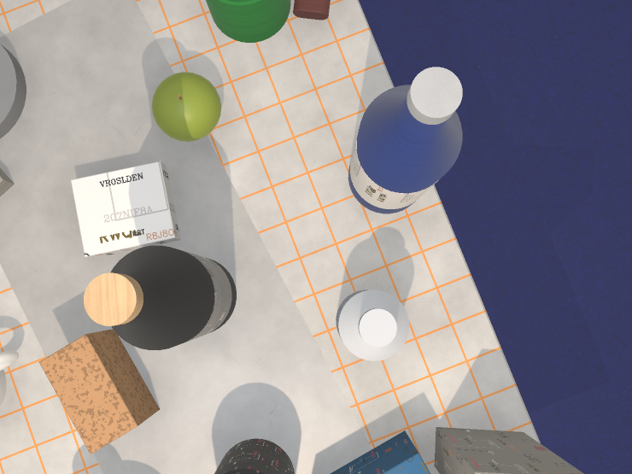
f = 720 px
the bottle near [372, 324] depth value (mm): 570
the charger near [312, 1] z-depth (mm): 706
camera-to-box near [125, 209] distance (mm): 682
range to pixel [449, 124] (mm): 490
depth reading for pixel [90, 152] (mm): 716
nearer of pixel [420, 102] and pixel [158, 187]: pixel [420, 102]
